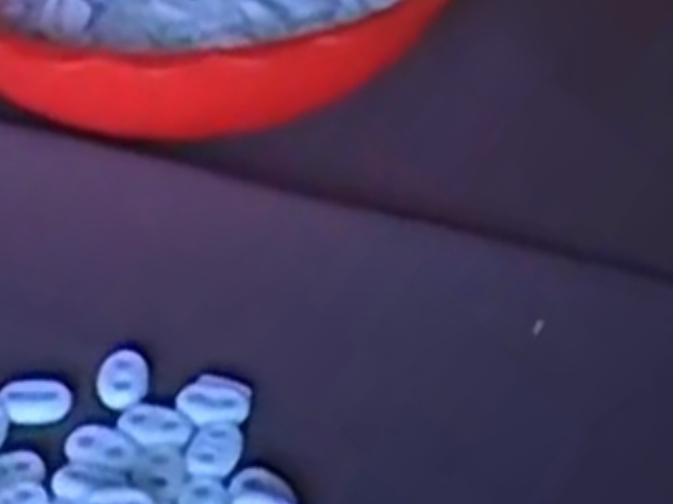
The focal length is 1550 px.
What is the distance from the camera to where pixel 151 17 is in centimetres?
64.8

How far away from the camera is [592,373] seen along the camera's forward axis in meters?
0.49

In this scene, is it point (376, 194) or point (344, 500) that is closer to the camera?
point (344, 500)

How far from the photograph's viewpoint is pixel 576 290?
53.4 cm

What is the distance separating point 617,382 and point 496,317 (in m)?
0.05

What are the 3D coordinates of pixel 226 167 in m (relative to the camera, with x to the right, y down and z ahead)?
(-0.040, -0.031, 0.574)

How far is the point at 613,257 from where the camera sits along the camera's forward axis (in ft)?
1.81

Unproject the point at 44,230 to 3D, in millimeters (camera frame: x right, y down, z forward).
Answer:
(-101, -8, 550)

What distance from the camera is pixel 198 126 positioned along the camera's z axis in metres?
0.57

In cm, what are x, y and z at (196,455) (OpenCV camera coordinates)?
(-4.1, 6.0, 46.8)

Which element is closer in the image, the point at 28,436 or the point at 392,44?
the point at 28,436

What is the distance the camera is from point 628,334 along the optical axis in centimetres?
51.6

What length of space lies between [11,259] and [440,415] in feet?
0.54

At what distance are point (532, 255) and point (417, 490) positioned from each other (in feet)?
0.44

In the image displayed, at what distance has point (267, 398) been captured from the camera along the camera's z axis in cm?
48.2

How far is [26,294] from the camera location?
0.53 metres

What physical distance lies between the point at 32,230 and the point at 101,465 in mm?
117

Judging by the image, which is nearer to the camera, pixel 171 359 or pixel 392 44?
pixel 171 359

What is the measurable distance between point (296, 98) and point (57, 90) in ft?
0.29

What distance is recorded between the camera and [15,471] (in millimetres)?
464

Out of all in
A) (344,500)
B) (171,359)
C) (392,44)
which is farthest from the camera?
(392,44)

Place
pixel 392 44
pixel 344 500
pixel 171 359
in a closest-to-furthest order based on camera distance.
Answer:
pixel 344 500, pixel 171 359, pixel 392 44

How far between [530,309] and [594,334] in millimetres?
24
